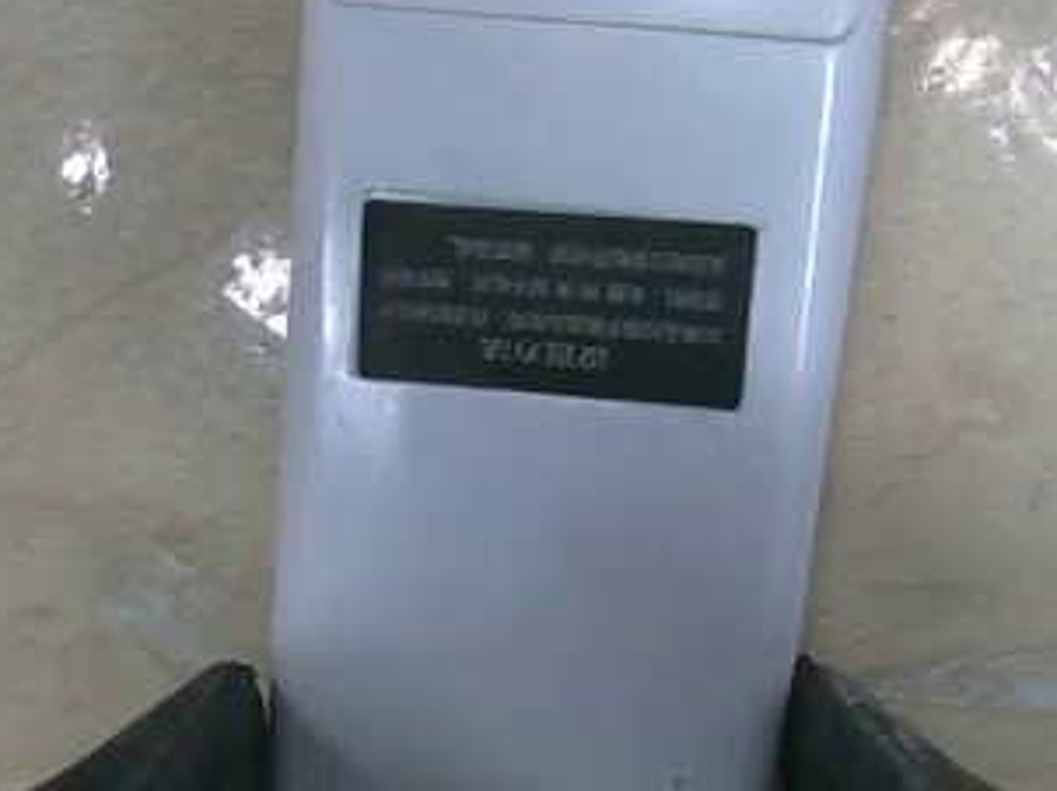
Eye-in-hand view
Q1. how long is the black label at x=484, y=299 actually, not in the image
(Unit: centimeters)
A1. 3.6 centimetres.

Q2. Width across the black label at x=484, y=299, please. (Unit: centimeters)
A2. 1.6 centimetres.

